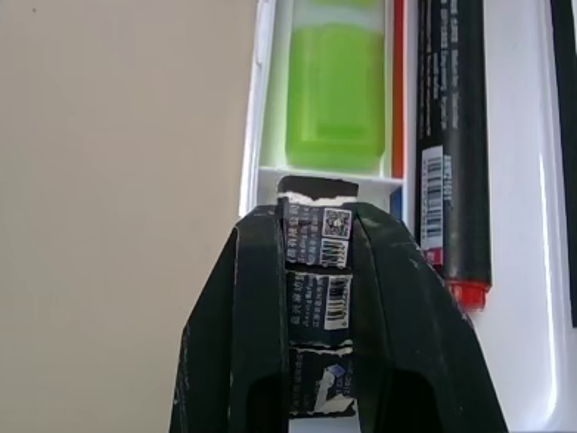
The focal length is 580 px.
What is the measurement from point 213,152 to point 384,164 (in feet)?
0.147

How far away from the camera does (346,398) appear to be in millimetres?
105

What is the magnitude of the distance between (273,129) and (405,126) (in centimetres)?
3.4

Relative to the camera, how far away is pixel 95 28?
0.158 metres

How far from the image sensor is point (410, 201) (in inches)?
5.84

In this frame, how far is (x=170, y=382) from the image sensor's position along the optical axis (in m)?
0.139

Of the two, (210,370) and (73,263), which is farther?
(73,263)

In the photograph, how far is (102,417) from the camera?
0.135m

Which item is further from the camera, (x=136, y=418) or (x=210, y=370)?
(x=136, y=418)

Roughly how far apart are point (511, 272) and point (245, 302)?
0.298 feet

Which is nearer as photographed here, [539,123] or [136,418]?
[136,418]

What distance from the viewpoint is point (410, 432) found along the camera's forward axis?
0.262 ft

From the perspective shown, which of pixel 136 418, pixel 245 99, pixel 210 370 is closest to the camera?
pixel 210 370

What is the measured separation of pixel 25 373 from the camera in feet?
0.444

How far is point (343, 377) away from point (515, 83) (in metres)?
0.104

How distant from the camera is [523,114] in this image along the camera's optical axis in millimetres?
162

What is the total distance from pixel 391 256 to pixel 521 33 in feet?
0.353

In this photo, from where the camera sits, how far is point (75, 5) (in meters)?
0.159

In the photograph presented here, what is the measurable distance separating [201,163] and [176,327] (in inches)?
1.67

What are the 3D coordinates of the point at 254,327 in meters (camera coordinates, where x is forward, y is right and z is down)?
(0.081, -0.005, 0.015)

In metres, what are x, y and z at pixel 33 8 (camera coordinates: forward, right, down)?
(0.157, -0.071, -0.058)

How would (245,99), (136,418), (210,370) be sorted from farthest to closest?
(245,99) > (136,418) > (210,370)

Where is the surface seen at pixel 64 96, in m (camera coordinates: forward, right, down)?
(0.152, -0.060, -0.032)
